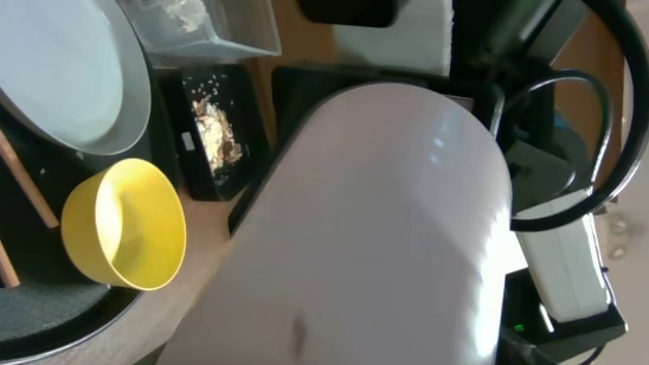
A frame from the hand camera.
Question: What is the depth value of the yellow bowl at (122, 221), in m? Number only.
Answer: 0.379

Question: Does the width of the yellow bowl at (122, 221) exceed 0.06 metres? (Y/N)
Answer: Y

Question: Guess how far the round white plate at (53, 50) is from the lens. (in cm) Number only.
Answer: 33.3

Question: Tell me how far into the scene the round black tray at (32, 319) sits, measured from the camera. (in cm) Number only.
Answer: 27.9

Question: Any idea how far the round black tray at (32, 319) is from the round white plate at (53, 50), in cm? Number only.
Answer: 22.8

